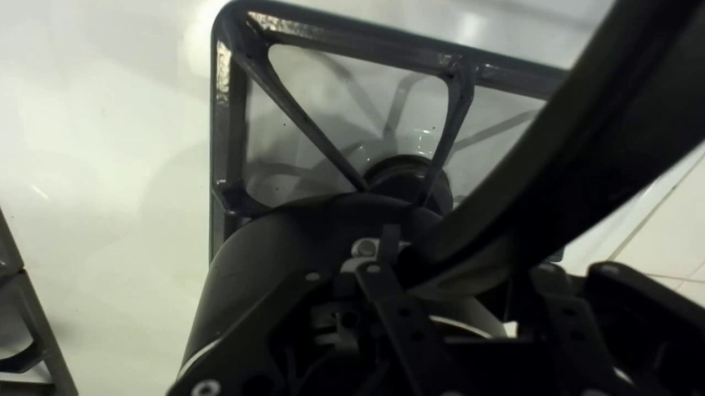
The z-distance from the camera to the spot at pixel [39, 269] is 12.4 inches.
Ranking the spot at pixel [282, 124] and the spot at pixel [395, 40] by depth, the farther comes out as the spot at pixel [282, 124].
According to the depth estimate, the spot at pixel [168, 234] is 11.7 inches from the camera.
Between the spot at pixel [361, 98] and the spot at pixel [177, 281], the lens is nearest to the spot at pixel [361, 98].
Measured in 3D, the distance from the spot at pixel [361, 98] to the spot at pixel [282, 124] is 2.1 inches.
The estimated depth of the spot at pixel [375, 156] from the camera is 11.2 inches.
